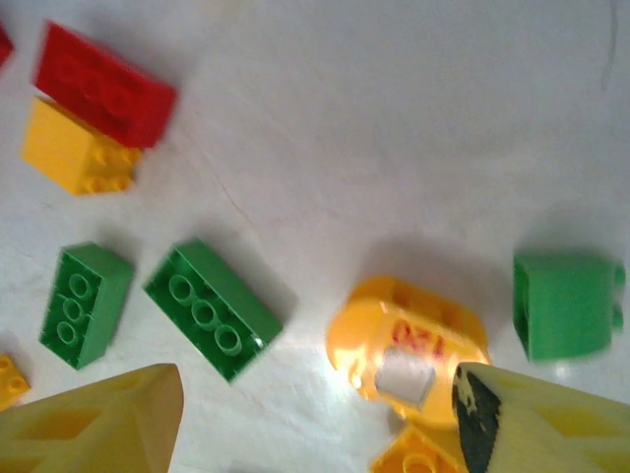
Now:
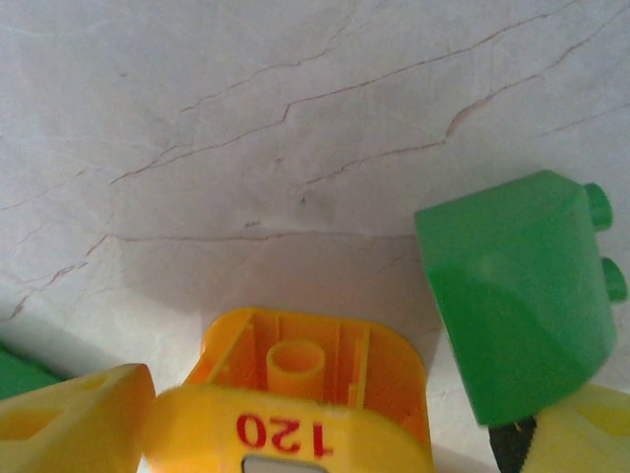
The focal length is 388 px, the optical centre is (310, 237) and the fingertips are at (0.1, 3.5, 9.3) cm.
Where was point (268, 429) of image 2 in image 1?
[412, 332]
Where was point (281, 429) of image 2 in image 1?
[419, 334]
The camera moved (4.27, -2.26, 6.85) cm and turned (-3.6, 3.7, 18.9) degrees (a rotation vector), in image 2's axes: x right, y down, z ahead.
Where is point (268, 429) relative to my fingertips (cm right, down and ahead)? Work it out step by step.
In image 1: (412, 332)
Lens distortion: small
With the camera's turn undone = (412, 332) rotated by (3.6, -3.7, -18.9) degrees = (406, 273)
Shift in y = 273 - 429 = -156 px
Pixels from centre = 273 - 237 = 36 px
Depth = (focal length * move down - pixels from centre * move ahead) / shift = (388 * (-2.26) - 36 * 6.85) / (-156) = (-876.88 - 246.6) / (-156) = -1123.48 / (-156) = 7.2 cm
Right of the camera = (x - centre x) * depth / focal length = (268 - 310) * 7.2 / 388 = -0.8 cm
Down from the camera = (y - centre y) * depth / focal length = (429 - 237) * 7.2 / 388 = 3.6 cm
Offset = (right, down, depth) - fingertips = (-0.8, 3.6, 7.2) - (0.1, 3.5, 9.3) = (-0.9, 0.1, -2.1) cm
Is that point where the fingertips would close? yes
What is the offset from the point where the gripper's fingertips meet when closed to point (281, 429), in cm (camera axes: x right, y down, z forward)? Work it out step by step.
In image 1: (419, 334)
Lens distortion: small
With the camera's turn undone = (419, 334) rotated by (3.6, -3.7, -18.9) degrees = (413, 272)
Shift in y = 272 - 429 = -157 px
Pixels from centre = 272 - 237 = 35 px
Depth = (focal length * move down - pixels from centre * move ahead) / shift = (388 * (-2.26) - 35 * 6.85) / (-157) = (-876.88 - 239.75) / (-157) = -1116.63 / (-157) = 7.1 cm
Right of the camera = (x - centre x) * depth / focal length = (281 - 310) * 7.1 / 388 = -0.5 cm
Down from the camera = (y - centre y) * depth / focal length = (429 - 237) * 7.1 / 388 = 3.5 cm
Offset = (right, down, depth) - fingertips = (-0.5, 3.5, 7.1) - (0.1, 3.5, 9.3) = (-0.6, 0.0, -2.2) cm
Is that point where the fingertips would close? yes
